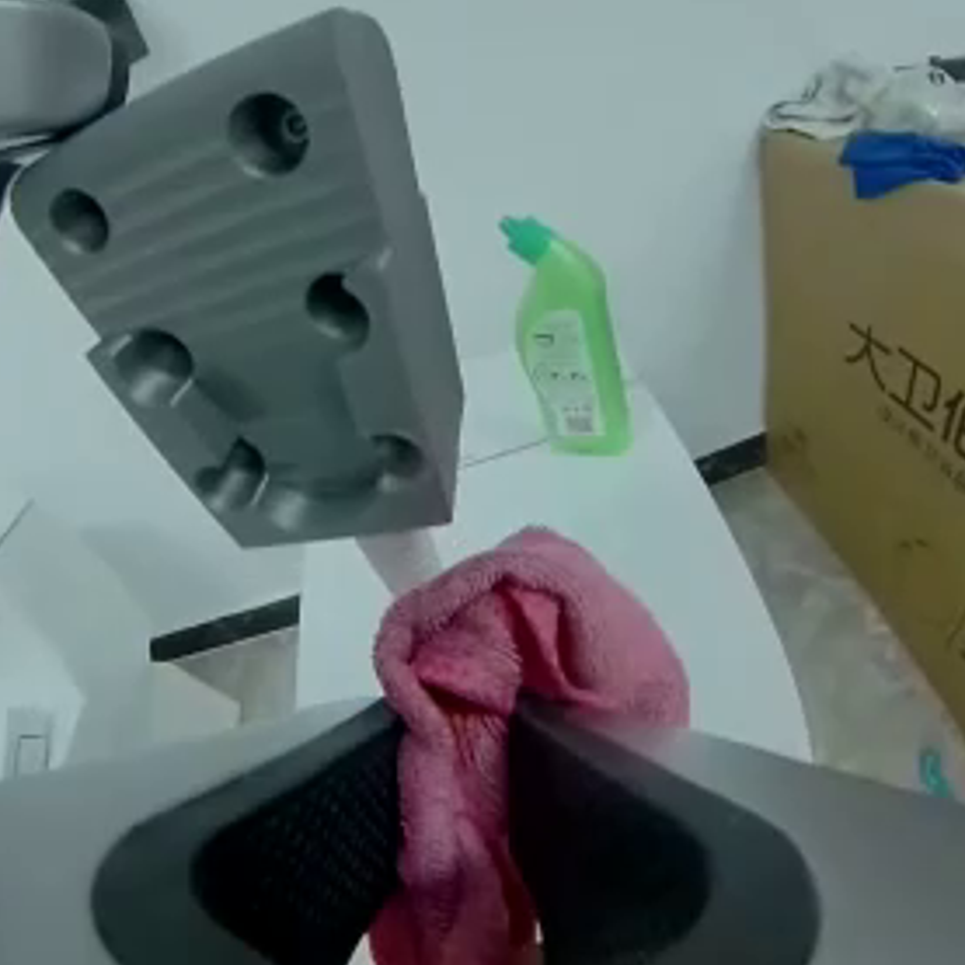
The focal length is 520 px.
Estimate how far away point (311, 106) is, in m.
0.068
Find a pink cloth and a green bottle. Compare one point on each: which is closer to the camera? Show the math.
Pink cloth: pixel (524, 614), depth: about 9.9 cm
Green bottle: pixel (562, 329), depth: about 40.6 cm
Depths: 9.9 < 40.6
Answer: pink cloth
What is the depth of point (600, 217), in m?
0.664
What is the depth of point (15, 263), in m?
0.551
